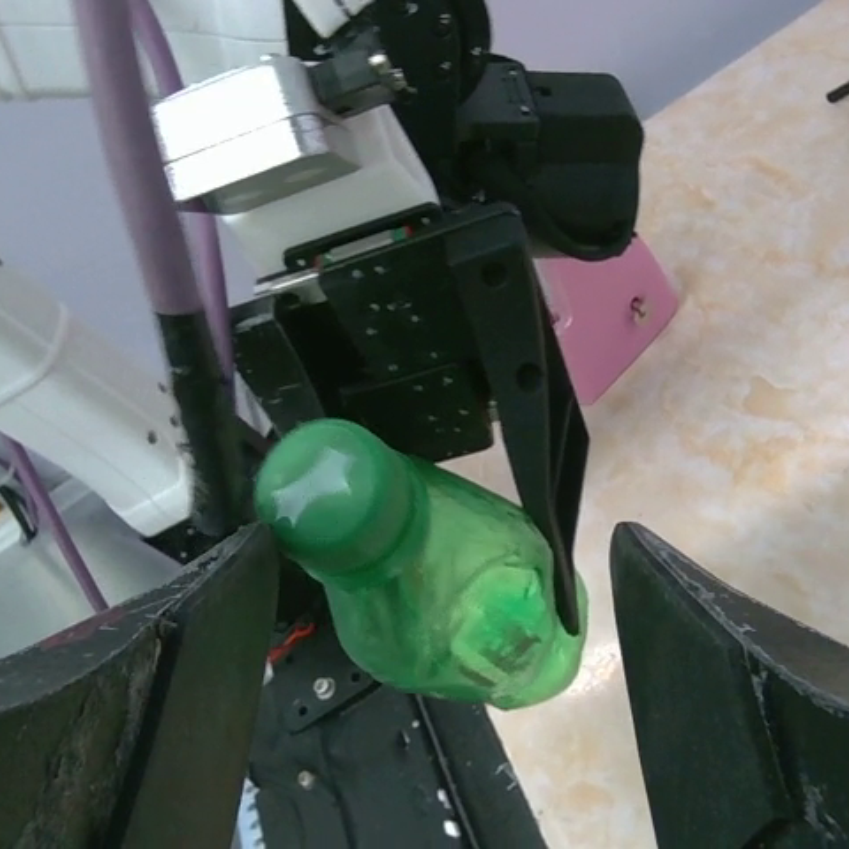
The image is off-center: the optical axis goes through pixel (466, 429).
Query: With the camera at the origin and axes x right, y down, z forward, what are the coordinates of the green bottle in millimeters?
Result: [9, 59, 201]
